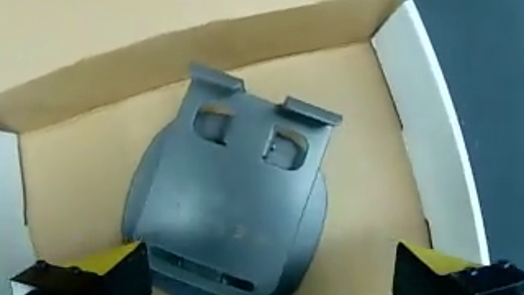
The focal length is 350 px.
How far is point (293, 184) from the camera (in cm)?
13.9
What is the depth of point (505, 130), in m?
0.163
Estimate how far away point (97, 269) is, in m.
0.083
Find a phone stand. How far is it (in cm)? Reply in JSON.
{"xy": [223, 192], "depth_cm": 13.7}
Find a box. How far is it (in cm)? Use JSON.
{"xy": [431, 135], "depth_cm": 13.7}
